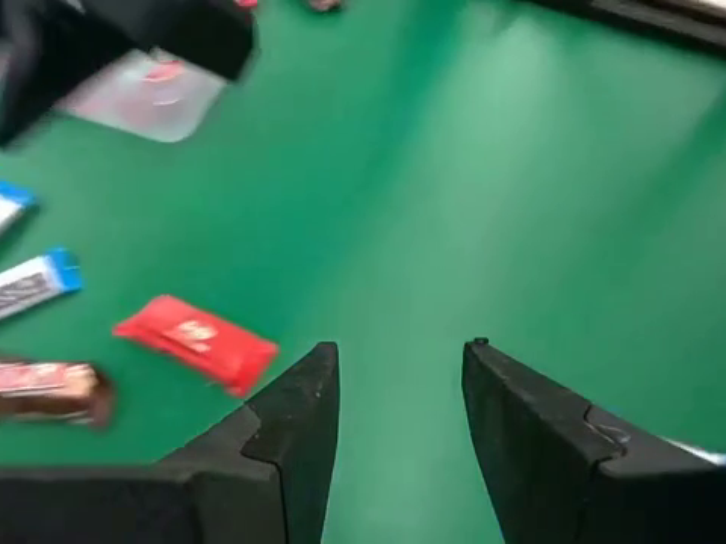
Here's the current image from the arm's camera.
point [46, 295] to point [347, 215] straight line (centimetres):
19.8
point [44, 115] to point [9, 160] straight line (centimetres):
18.3
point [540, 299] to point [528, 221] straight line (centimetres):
6.7
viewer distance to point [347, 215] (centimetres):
35.3
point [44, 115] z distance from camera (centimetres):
20.5
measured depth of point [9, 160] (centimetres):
34.5
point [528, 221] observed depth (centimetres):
36.9
